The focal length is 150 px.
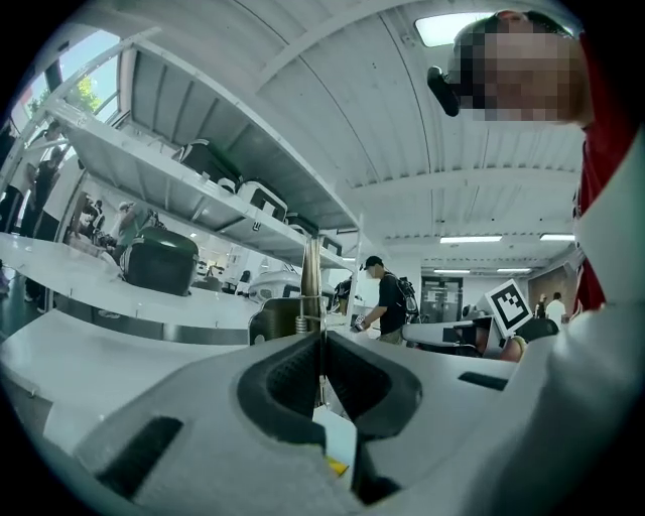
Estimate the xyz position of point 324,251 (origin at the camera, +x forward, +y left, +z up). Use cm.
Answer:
(93.0, -0.9, 2.7)

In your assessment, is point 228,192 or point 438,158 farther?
point 438,158

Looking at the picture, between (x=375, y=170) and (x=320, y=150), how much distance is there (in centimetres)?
82.1

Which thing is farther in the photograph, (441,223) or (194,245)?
(441,223)

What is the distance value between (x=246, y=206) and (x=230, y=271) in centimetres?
543.6

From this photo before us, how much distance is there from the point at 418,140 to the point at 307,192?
150.5 cm

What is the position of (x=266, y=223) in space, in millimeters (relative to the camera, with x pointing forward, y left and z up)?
(606, 234, 137)

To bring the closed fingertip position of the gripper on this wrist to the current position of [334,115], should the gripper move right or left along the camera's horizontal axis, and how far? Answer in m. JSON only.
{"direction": "right", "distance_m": 0.117}

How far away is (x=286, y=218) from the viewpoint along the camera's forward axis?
0.929 metres

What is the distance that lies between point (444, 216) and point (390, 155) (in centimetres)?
178.8

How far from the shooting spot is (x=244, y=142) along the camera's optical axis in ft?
2.222

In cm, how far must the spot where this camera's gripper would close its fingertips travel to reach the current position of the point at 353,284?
122.7

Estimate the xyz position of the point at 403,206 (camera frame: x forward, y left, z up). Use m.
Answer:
(2.550, -1.506, 0.927)

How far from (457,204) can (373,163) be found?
5.497 feet

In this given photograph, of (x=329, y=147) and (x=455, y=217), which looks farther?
(x=455, y=217)

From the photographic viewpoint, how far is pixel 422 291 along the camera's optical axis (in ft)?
16.988

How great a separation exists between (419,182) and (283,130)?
1.850 m

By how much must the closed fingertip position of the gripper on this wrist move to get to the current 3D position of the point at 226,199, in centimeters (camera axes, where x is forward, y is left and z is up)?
(35.6, 34.8, 25.5)

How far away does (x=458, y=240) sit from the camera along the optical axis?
7.429ft

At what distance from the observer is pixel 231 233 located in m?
0.914

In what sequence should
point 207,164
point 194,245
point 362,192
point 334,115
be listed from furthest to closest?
point 362,192
point 334,115
point 194,245
point 207,164

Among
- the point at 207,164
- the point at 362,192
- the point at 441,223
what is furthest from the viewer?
the point at 441,223

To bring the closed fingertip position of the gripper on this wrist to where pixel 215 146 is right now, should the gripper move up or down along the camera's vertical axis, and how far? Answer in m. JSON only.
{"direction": "up", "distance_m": 0.511}

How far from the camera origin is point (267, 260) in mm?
4169

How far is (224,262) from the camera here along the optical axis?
5.125m

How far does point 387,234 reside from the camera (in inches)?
148.30

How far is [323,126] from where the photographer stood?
1.443 m
